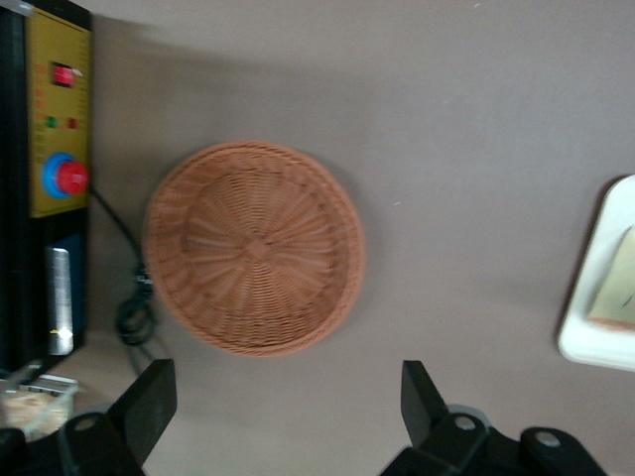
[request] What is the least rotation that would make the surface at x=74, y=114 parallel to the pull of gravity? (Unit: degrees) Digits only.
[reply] 2
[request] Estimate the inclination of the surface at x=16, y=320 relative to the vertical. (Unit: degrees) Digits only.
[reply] 56
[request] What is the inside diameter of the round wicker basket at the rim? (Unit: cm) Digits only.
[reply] 27.4
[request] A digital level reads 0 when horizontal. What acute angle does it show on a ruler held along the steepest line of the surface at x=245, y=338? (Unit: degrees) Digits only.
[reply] 57
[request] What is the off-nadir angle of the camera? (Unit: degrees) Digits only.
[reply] 15
